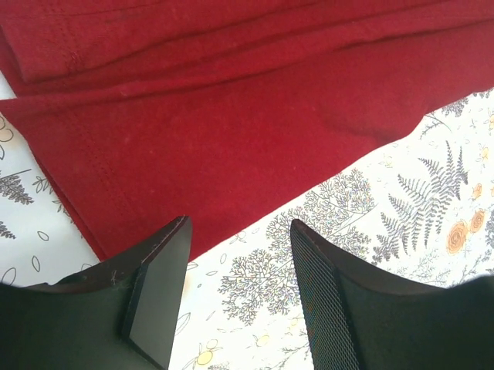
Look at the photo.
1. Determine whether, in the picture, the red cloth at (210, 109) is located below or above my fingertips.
Above
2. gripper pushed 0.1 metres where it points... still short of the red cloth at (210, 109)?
No
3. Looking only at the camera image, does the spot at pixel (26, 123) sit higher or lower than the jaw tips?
Higher
